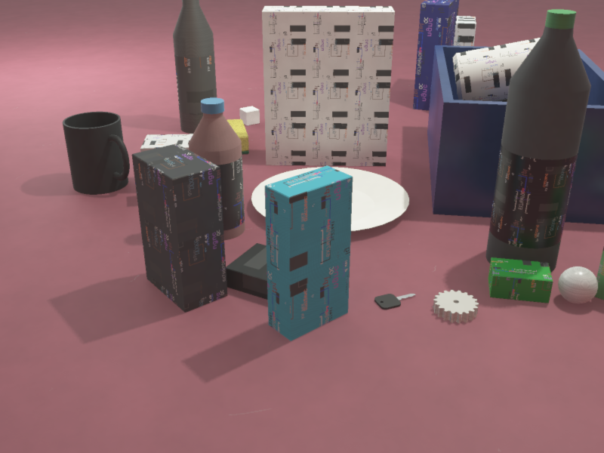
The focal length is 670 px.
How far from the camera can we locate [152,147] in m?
1.04

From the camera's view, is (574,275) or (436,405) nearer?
(436,405)

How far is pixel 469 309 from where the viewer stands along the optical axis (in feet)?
2.46

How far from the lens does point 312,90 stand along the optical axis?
111.1 centimetres

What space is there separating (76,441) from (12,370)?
13.5 cm

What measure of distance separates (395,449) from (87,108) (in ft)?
3.77

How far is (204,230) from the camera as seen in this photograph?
2.427ft

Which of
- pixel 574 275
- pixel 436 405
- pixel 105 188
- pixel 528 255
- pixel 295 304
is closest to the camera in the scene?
pixel 436 405

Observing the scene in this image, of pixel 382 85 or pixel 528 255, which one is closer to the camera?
pixel 528 255

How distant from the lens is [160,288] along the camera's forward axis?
804 millimetres

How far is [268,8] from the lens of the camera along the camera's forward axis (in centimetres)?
107.7

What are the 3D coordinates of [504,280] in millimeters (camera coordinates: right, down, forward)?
(235, 63, 779)

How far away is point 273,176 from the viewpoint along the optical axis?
3.560ft

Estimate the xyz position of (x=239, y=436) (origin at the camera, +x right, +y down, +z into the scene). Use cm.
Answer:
(-5.5, 18.5, 59.2)

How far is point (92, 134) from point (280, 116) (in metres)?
0.31

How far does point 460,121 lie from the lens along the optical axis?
92.9 cm

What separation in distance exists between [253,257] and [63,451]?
12.86 inches

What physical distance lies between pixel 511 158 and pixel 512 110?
0.185 ft

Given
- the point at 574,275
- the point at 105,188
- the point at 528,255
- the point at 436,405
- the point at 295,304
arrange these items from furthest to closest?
the point at 105,188 > the point at 528,255 > the point at 574,275 > the point at 295,304 > the point at 436,405

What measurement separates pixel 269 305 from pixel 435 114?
523 mm

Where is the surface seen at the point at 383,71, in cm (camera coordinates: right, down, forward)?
(13.3, -25.2, 109.3)

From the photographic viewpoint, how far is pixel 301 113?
3.703 feet

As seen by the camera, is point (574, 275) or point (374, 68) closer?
point (574, 275)
